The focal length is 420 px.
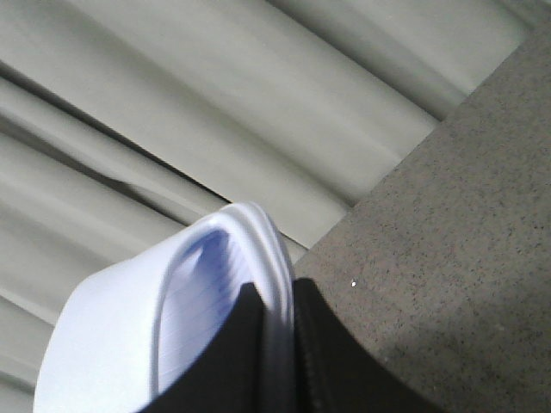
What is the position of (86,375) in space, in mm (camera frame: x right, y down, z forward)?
(-64, 59, 141)

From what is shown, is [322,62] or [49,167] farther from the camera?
[49,167]

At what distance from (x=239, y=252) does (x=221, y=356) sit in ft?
0.22

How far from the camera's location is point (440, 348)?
33.9cm

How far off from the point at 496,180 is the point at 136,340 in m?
0.36

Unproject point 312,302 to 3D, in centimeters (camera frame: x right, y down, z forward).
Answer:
(0.8, 2.4, 9.8)

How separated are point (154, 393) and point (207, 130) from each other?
1.544ft

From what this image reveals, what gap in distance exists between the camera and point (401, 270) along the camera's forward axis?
43.4cm

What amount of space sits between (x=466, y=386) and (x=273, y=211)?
1.185 feet

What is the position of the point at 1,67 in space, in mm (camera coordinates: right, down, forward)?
(-359, -168, 549)

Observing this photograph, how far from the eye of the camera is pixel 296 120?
56.7cm

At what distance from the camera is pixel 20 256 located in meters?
0.69

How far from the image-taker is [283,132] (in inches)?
22.91

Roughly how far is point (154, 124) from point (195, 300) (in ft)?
1.45

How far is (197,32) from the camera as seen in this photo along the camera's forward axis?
515 mm

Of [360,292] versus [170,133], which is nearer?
[360,292]

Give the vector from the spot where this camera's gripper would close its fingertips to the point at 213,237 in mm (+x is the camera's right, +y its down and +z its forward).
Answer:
(-24, -17, 35)

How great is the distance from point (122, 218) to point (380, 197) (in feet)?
1.25

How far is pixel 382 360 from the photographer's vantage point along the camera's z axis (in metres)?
0.39

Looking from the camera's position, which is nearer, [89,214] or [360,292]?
[360,292]

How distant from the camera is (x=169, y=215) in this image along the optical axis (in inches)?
25.88

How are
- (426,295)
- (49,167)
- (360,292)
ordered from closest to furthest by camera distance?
(426,295)
(360,292)
(49,167)

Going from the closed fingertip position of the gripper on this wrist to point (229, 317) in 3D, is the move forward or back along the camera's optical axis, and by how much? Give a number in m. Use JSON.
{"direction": "back", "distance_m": 0.025}

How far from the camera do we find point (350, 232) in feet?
1.86

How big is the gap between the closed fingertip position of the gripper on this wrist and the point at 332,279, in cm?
43.5

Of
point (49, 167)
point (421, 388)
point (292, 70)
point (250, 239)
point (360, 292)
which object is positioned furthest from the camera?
point (49, 167)

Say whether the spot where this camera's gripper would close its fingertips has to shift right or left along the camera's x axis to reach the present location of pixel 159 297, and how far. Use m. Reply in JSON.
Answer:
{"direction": "left", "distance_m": 0.041}
